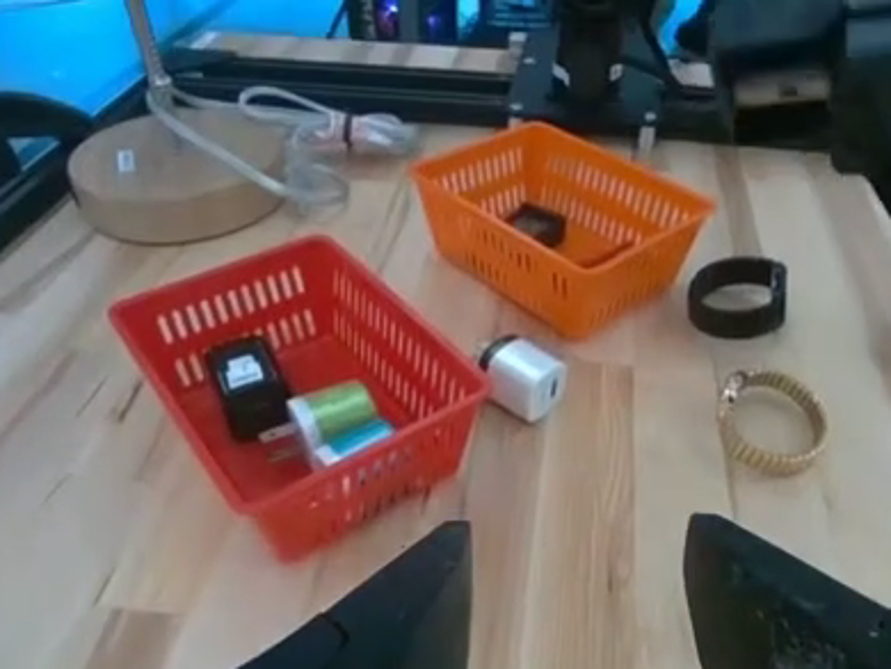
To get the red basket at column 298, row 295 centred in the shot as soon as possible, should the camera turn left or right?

left

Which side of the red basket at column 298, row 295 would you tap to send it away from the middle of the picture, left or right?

right

